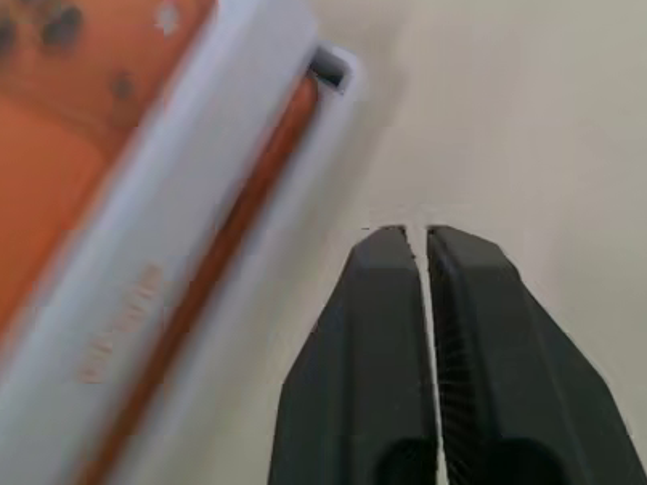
<question>Tell me the distance between point (564,339) and the white box located at (342,74). Tell me briefly.</question>
<answer>About 12.3 cm, straight-line.</answer>
<question>Tell me which of point (564,339) and point (381,101) sits nearer to the lens. Tell me briefly.</question>
<answer>Point (564,339) sits closer.</answer>
<question>Compute the depth of point (591,418) in camera coordinates. Tell me briefly.</question>
<answer>Its depth is about 6.2 cm.</answer>
<question>which one is more distant the white box located at (342,74) or point (601,424)
Tell me briefly.</question>
<answer>I think the white box located at (342,74).</answer>
<question>Is the camera more than 20 cm away from point (272,209)?</question>
<answer>nope</answer>
<question>If I'm looking through this camera, how far away is point (283,456)? Tell me briefly.</question>
<answer>About 6.1 cm.</answer>
<question>How much distance separates the camera from point (467,363)? Tell me briefly.</question>
<answer>Depth: 6.6 cm.</answer>
<question>Point (272,209) and point (591,418): distance? Tell me briefly.</question>
<answer>They're about 11.5 cm apart.</answer>
